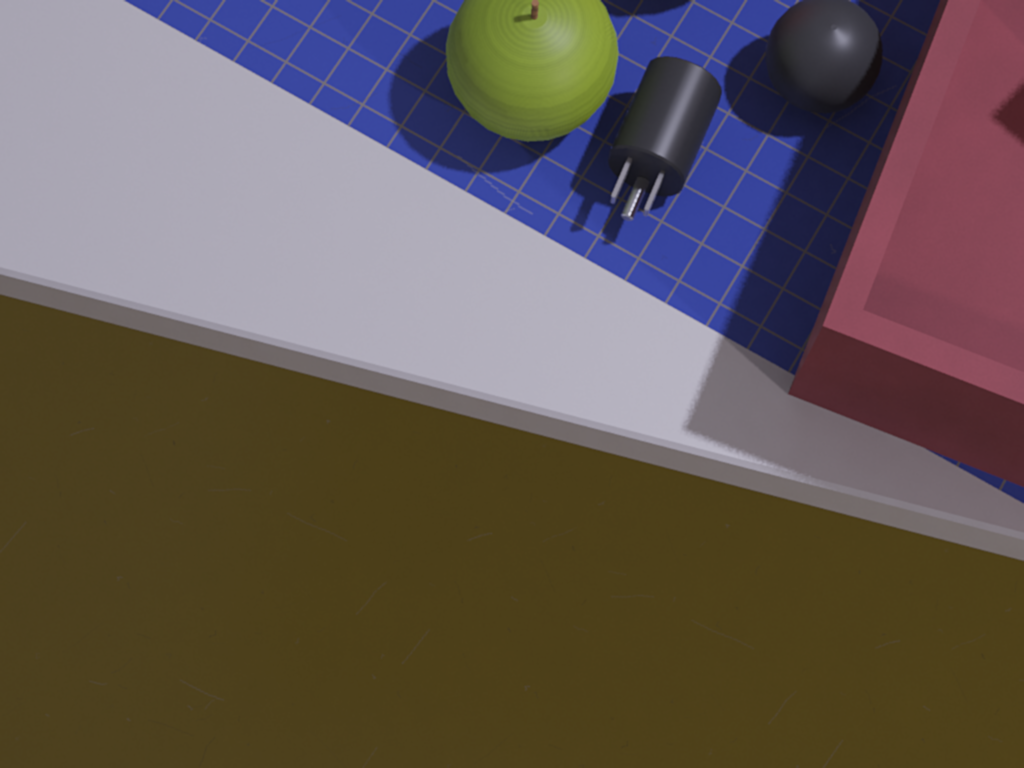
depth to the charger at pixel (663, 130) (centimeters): 70.8
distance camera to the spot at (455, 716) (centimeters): 131.2
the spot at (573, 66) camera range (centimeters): 69.7
